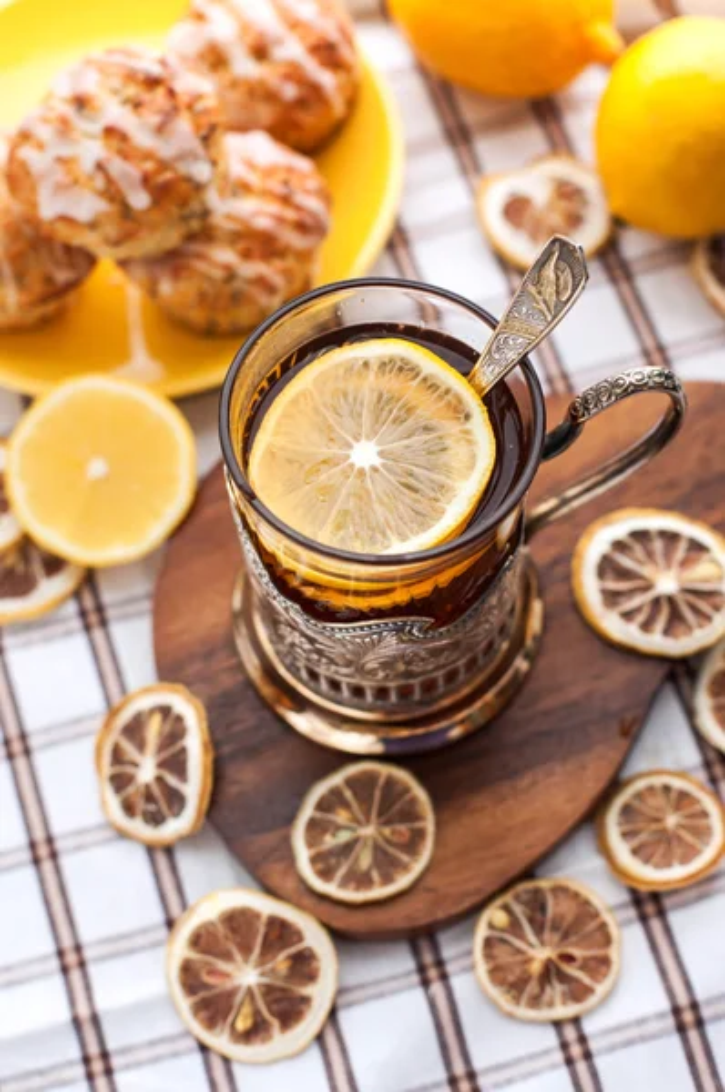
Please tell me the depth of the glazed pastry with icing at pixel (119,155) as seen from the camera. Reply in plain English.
Relative to the camera, the glazed pastry with icing at pixel (119,155) sits at a depth of 55.5 centimeters.
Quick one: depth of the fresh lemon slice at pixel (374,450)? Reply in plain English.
Looking through the camera, the fresh lemon slice at pixel (374,450) is about 47.7 centimeters away.
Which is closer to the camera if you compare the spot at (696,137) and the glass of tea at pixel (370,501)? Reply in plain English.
Between the spot at (696,137) and the glass of tea at pixel (370,501), the lens is nearest to the glass of tea at pixel (370,501).
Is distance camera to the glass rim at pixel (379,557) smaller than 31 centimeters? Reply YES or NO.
NO
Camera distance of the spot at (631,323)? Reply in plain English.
The estimated depth of the spot at (631,323) from the camera is 62.6 centimeters.
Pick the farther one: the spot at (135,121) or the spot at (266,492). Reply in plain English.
Between the spot at (266,492) and the spot at (135,121), the one that lies farther from the camera is the spot at (135,121).
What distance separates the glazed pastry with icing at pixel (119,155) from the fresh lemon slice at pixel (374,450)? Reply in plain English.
Measured point to point, the glazed pastry with icing at pixel (119,155) and the fresh lemon slice at pixel (374,450) are 13.4 centimeters apart.
